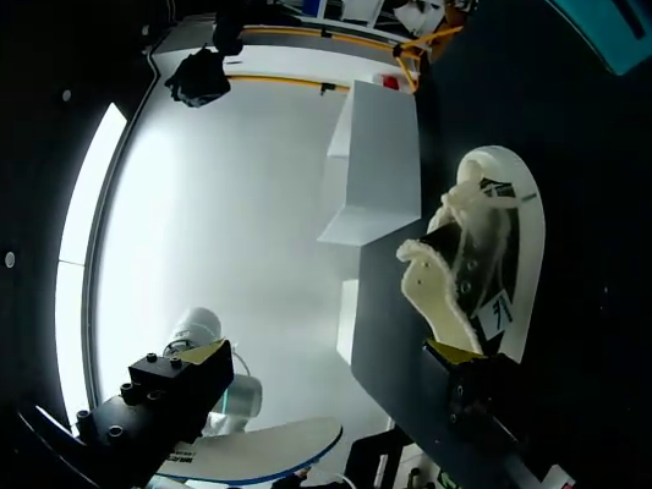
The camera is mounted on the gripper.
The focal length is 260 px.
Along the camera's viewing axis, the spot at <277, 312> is 1.59m out.
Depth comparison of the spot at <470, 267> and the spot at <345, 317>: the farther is the spot at <345, 317>.
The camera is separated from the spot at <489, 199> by 0.18m.
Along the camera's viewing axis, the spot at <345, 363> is 1.60m out.
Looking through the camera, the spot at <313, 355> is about 1.58m away.
